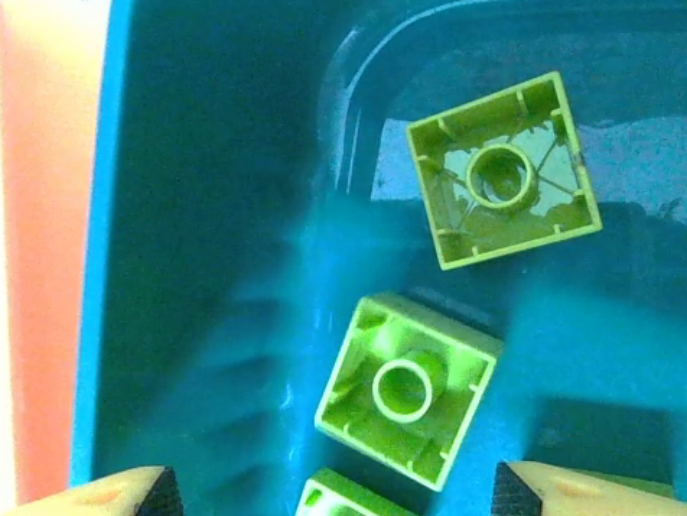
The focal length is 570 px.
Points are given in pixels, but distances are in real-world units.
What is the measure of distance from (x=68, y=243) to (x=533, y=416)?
0.11m

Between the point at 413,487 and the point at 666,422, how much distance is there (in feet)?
0.20

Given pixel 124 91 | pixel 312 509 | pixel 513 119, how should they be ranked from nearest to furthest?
pixel 124 91
pixel 513 119
pixel 312 509

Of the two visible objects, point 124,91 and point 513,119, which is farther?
point 513,119

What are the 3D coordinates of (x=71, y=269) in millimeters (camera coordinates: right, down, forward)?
(-61, 3, 125)

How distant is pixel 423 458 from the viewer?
12.1cm

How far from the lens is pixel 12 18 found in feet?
0.37

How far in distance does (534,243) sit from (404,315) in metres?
0.03

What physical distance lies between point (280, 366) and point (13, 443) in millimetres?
64

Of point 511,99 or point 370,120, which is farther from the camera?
point 370,120

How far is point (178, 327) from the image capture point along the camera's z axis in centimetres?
11.5

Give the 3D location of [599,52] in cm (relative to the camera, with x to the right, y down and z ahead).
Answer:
(5.6, -4.5, 12.5)

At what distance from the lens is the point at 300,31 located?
0.12 metres

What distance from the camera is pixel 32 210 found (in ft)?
0.38

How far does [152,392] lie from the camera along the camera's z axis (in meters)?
0.11

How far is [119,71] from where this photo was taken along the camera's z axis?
9.5 centimetres

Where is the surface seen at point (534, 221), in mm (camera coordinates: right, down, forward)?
(39, -7, 116)

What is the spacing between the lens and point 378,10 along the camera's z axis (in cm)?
13.5

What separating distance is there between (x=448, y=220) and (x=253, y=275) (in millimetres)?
48

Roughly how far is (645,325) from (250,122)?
9.7cm

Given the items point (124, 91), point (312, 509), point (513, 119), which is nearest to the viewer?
point (124, 91)

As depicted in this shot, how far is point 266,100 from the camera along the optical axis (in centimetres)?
12.6
